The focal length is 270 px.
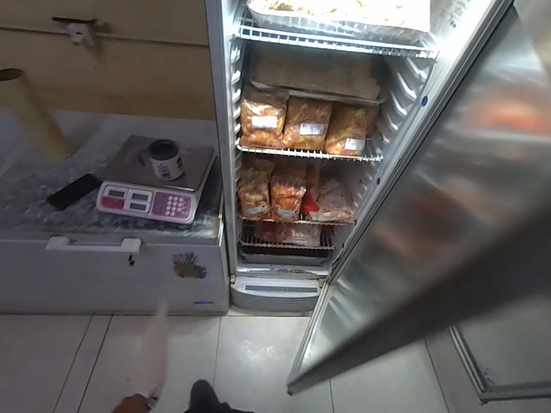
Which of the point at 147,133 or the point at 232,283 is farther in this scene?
the point at 232,283

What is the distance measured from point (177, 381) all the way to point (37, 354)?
0.657m

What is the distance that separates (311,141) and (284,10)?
0.345 metres

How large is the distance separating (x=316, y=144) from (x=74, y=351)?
4.119 ft

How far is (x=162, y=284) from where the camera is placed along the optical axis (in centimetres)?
121.7

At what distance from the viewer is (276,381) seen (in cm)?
142.1

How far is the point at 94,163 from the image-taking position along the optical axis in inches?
42.80

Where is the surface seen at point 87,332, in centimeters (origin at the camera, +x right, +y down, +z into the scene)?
(-79.0, 53.1, 111.5)

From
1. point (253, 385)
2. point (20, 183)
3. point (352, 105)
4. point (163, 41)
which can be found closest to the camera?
point (352, 105)

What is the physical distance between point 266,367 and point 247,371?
0.109 m

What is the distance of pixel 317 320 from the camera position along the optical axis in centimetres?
132.3

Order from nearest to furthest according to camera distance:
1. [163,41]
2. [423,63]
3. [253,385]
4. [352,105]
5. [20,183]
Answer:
1. [423,63]
2. [352,105]
3. [20,183]
4. [163,41]
5. [253,385]

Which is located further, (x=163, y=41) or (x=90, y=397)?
(x=163, y=41)

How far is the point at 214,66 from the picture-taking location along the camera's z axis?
1.829 ft

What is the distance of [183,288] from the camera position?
1.299 m

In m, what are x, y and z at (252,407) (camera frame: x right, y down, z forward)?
(-0.118, 1.039, 1.371)

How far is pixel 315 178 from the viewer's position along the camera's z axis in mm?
1051

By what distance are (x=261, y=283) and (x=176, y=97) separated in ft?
3.701

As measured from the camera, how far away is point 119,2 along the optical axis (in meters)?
1.105

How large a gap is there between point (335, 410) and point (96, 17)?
2117 millimetres

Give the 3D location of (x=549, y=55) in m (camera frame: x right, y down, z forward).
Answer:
(0.458, -0.253, 0.444)

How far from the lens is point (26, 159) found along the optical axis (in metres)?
1.102
